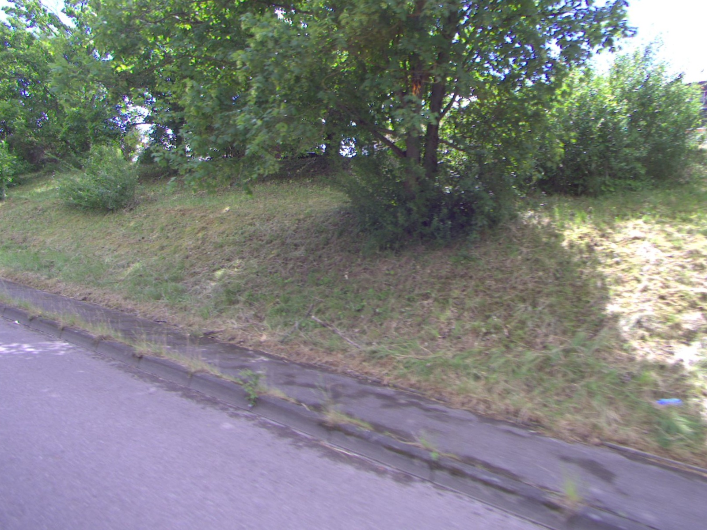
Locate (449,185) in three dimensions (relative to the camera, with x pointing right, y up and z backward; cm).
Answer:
(176, 140, -789)

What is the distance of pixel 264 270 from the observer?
9315mm

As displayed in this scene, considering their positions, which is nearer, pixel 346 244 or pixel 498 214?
pixel 498 214

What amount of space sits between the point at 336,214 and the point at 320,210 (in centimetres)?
70

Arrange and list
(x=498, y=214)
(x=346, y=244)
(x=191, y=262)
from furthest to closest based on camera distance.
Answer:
(x=191, y=262)
(x=346, y=244)
(x=498, y=214)

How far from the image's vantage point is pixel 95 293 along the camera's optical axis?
9764mm

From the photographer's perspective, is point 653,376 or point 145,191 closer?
point 653,376

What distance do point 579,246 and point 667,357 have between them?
106 inches

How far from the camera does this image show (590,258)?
6.87 meters

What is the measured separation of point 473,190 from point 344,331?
3.29m

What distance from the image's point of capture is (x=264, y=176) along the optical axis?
6.77 m

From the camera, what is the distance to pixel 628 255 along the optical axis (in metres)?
6.67

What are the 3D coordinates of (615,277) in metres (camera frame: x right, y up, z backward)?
(3.95, -0.18, -6.32)

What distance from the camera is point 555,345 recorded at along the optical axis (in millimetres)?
5541

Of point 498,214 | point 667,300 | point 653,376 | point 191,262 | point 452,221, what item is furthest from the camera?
point 191,262

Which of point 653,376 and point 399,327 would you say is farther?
point 399,327

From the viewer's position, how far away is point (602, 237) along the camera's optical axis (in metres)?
7.42

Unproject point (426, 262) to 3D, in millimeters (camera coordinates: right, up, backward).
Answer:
(1373, 54, -8097)

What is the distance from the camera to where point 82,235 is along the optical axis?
13.9 metres

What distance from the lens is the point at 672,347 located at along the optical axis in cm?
502

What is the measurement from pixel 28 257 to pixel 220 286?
728cm

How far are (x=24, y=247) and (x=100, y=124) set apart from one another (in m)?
8.32

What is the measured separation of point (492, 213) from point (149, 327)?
20.9 ft
